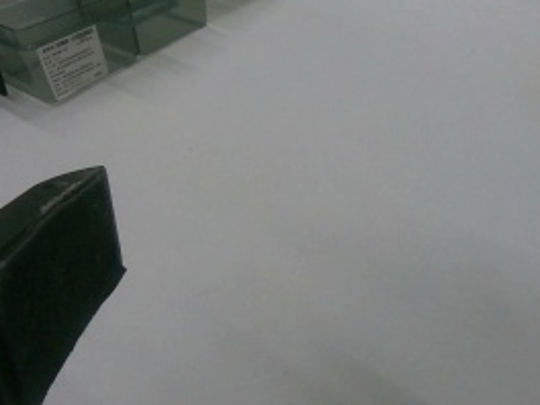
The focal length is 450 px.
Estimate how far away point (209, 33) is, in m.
0.30
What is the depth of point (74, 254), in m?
0.07
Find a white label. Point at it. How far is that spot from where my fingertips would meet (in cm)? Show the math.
Where the fingertips would meet: at (341, 218), depth ≈ 11.2 cm
White label: at (70, 56), depth ≈ 22.8 cm
Forward = object depth - fingertip depth = 22.8 - 11.2 = 11.6 cm
Right of the fingertips ≈ -13.0 cm
Down from the fingertips ≈ -7.7 cm
Distance = √(forward² + right² + down²) = √(11.6² + (-13.0)² + (-7.7)²) = 19.0 cm
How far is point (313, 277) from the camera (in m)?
0.16
